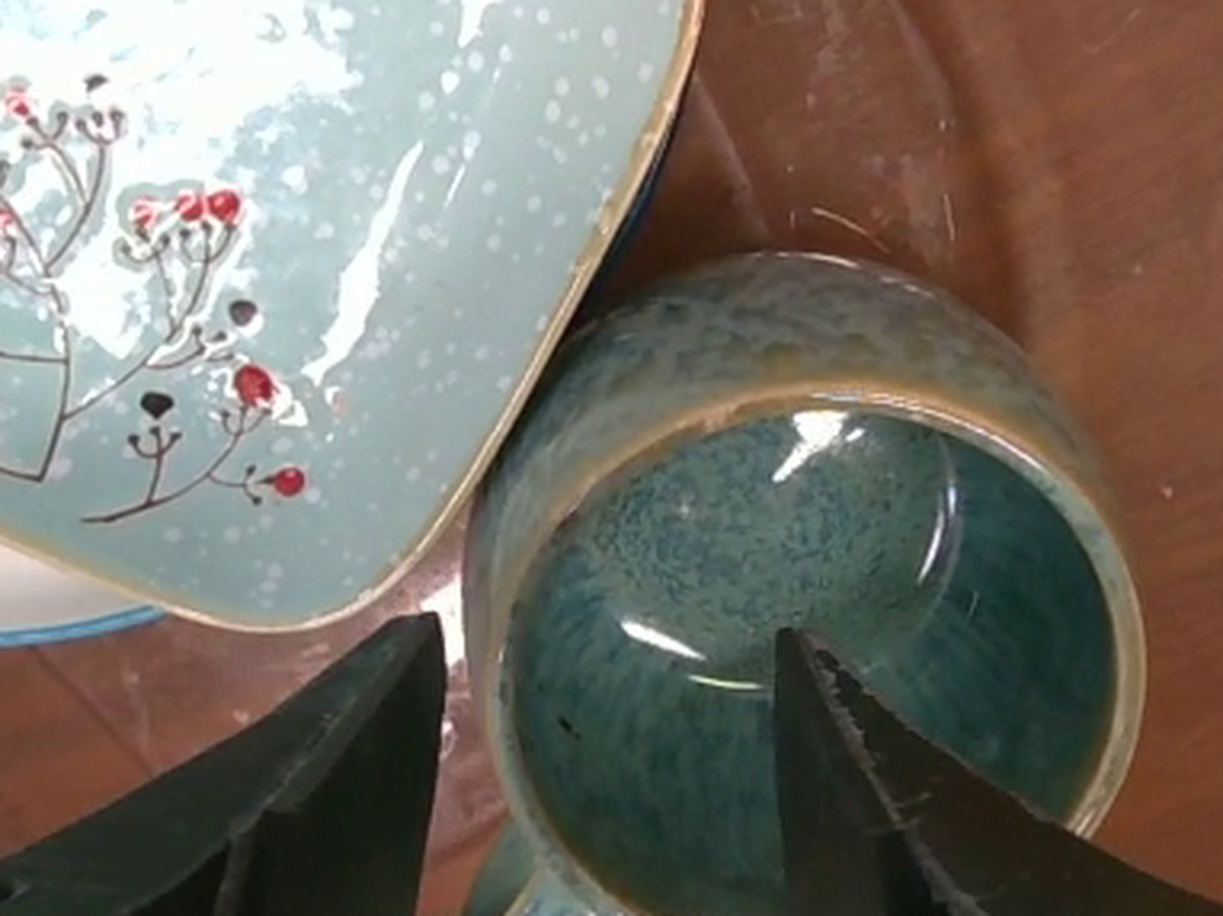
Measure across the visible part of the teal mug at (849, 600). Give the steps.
True size ≈ 8.9 cm
Edge pixels: (470, 675), (1121, 548)
Size in the image = √((1121 − 470)² + (675 − 548)²) = 663 px
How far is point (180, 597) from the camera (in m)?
0.18
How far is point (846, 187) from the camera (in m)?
0.24
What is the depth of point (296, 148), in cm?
18.4
